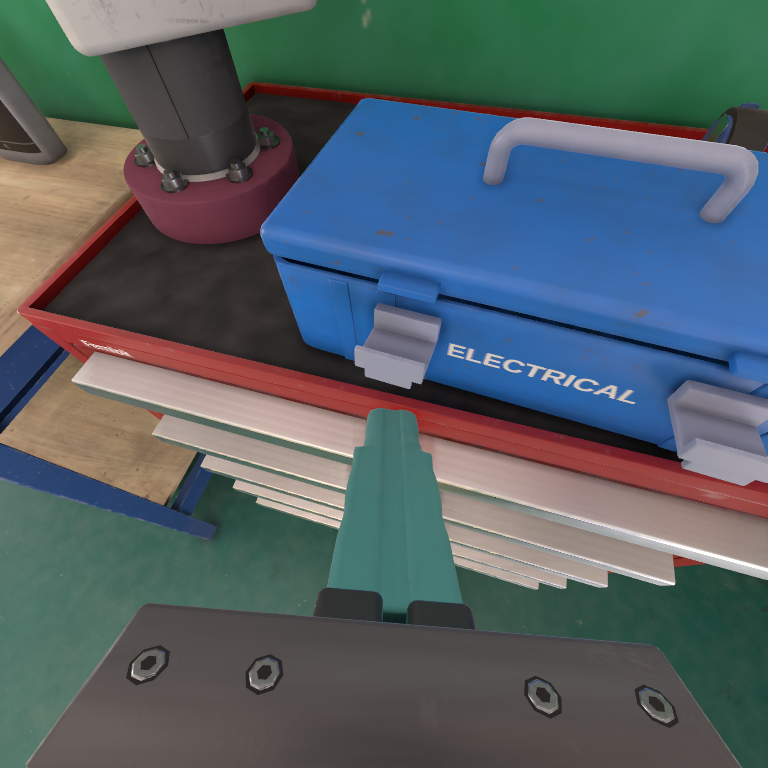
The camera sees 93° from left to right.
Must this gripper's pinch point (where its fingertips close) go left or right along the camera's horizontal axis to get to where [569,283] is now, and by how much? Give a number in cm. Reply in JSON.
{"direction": "right", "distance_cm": 8.7}

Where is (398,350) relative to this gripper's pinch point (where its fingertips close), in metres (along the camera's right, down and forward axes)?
(0.005, -0.039, 0.044)

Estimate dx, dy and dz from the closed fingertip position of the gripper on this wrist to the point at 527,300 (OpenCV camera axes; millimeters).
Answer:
(69, -61, 14)

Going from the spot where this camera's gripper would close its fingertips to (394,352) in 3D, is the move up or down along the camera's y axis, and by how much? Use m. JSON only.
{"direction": "up", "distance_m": 0.038}

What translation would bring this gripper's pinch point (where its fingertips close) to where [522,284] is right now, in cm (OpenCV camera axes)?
(6.5, -6.8, 1.2)

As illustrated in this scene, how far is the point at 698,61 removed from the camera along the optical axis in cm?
39.5

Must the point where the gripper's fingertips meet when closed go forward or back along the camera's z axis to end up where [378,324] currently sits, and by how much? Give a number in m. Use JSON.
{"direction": "forward", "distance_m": 0.054}

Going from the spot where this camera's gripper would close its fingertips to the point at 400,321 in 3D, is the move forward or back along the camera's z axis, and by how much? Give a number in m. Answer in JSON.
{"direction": "forward", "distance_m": 0.046}

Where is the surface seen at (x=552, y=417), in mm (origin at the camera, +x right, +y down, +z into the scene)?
(123, 24, 263)

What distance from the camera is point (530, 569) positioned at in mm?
579

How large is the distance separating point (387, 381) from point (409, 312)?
0.141ft

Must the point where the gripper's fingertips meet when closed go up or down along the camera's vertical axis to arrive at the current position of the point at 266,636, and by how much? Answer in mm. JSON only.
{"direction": "down", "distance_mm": 17}

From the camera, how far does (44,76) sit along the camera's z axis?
620 millimetres

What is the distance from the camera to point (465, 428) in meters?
0.263

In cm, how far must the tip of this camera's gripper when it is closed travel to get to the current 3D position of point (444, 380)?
11.2

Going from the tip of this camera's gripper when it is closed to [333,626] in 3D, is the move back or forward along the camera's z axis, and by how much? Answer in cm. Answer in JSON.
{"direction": "back", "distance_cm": 11.3}

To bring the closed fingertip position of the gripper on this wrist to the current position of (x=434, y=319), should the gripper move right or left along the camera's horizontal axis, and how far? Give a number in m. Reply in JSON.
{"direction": "right", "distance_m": 0.026}

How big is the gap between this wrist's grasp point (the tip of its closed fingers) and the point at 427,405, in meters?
0.097

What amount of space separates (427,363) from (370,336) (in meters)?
0.039

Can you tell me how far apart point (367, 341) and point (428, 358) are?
38 mm
